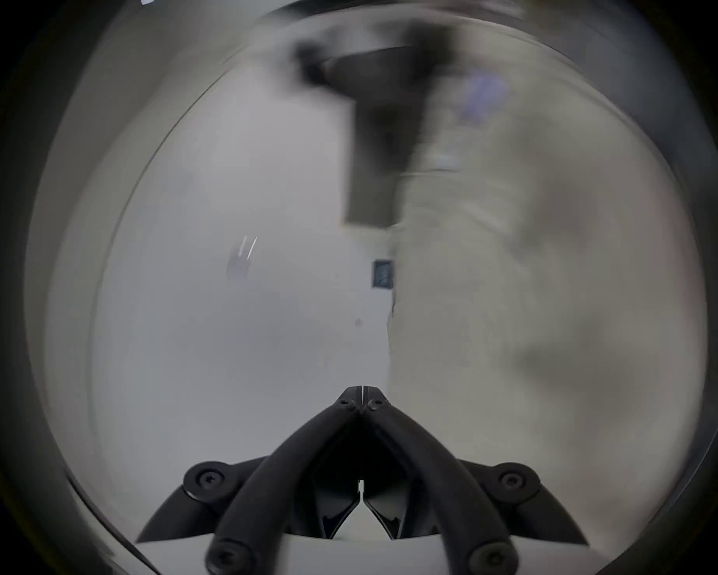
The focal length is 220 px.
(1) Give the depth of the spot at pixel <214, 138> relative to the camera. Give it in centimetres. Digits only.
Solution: 142.2
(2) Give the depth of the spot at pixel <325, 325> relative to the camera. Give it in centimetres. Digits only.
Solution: 121.0
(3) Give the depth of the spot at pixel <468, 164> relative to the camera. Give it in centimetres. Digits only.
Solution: 47.2
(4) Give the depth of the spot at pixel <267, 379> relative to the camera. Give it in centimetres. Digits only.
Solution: 110.9
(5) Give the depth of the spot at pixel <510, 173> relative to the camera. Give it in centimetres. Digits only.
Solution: 32.5
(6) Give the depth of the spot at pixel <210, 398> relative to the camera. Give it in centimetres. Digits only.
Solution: 103.6
